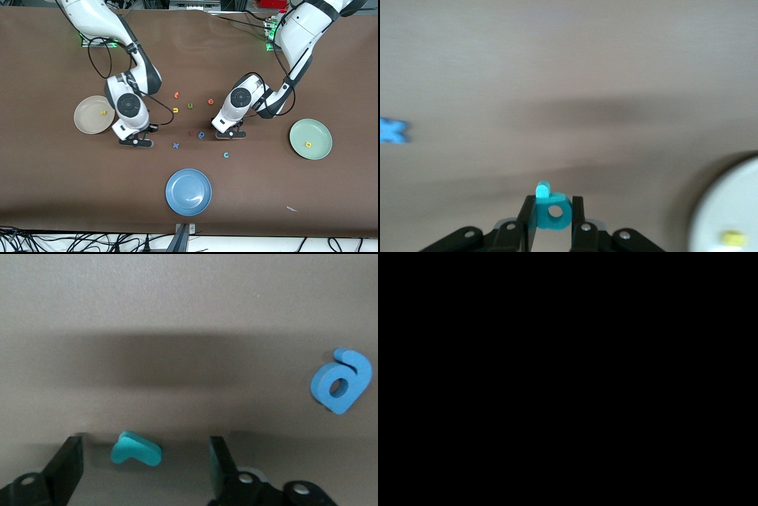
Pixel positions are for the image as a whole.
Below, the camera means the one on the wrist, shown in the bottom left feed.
(1) What's the darker blue round letter at pixel (342, 380)'s width? (in centimetres) Tell me briefly.
Solution: Around 3.4 cm across.
